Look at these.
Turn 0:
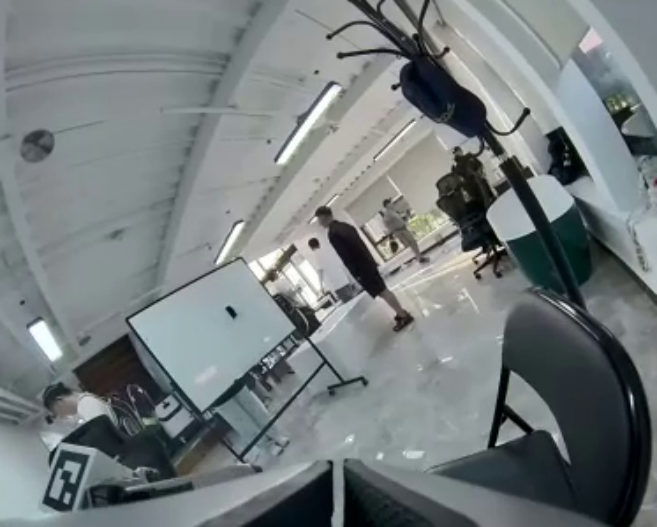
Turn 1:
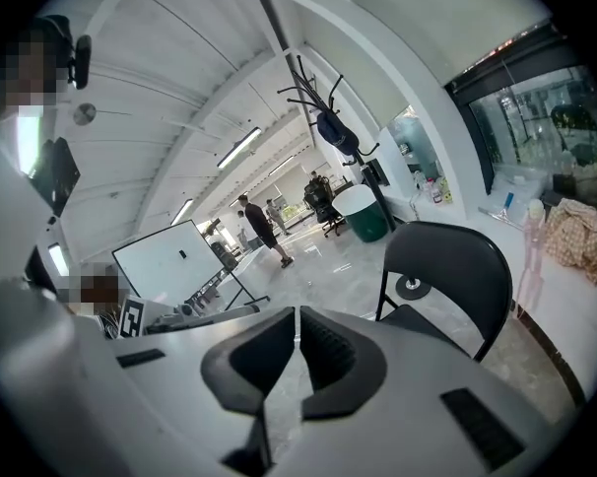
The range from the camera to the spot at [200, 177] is 3.24 m.
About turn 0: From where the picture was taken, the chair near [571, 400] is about 0.23 m away.
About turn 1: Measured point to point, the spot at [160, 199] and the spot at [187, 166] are 1.15 m apart.
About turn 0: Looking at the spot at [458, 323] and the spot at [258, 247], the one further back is the spot at [258, 247].
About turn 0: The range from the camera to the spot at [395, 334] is 3.11 m.
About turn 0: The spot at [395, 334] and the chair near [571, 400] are 3.01 m apart.
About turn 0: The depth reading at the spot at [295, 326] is 2.56 m.
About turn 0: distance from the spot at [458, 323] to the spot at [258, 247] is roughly 4.20 m
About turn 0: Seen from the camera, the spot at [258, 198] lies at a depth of 4.74 m.
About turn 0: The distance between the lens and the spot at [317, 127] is 3.80 m.
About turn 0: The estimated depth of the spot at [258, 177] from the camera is 4.15 m.
